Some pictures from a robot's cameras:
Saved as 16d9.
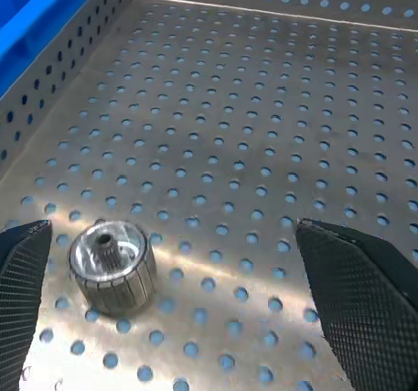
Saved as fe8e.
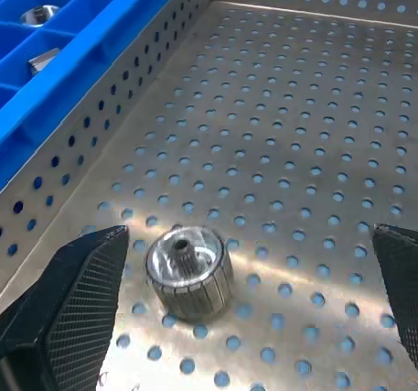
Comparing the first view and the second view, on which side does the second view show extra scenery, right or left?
left
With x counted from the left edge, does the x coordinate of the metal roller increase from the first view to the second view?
yes
